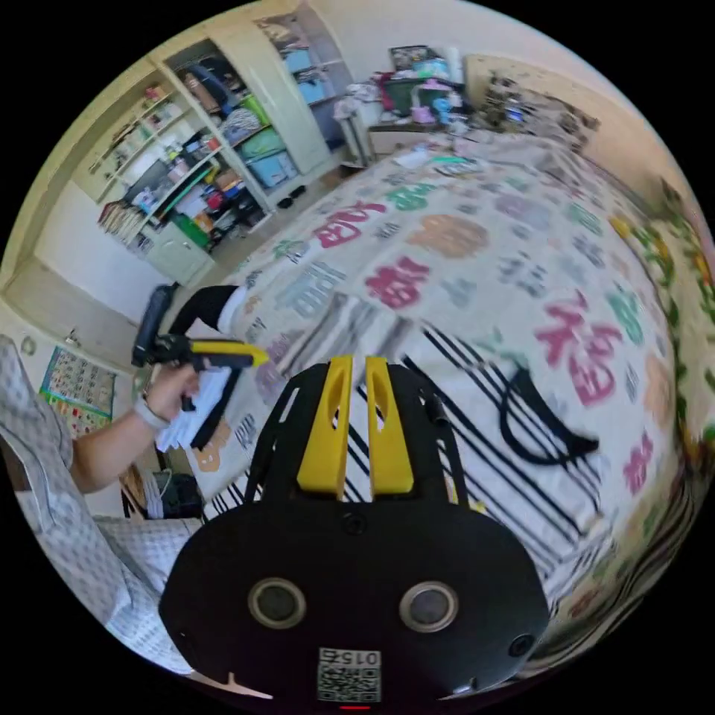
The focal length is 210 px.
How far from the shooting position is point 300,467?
64mm

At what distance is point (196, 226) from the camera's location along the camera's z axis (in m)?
1.411

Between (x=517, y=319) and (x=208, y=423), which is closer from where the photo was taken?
(x=517, y=319)

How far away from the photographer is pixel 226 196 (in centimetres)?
133.7

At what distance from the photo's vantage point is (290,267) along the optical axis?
1.702ft

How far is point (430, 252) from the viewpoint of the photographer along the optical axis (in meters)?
0.408

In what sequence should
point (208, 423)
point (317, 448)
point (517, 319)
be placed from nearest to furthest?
point (317, 448) < point (517, 319) < point (208, 423)

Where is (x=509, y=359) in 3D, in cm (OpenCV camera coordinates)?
(24.6, -1.0, 29.2)

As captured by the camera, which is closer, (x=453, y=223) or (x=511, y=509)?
(x=511, y=509)

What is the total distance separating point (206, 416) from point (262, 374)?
18.6cm

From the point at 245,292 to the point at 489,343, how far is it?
0.627m

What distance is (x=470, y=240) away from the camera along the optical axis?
15.43 inches

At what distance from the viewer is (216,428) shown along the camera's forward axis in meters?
0.424

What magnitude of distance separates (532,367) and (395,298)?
0.278 meters

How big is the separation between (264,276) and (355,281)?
0.969ft

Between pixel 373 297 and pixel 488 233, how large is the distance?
334mm

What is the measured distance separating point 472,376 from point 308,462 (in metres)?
0.309

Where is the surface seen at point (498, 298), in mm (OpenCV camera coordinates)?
(260, -126, 330)

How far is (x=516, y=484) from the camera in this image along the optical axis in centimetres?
23.1

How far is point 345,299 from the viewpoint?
427mm

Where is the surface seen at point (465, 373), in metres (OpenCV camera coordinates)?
(0.169, 0.012, 0.310)

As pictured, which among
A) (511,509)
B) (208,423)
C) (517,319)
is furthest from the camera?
(208,423)

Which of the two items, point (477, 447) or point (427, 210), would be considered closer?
point (477, 447)
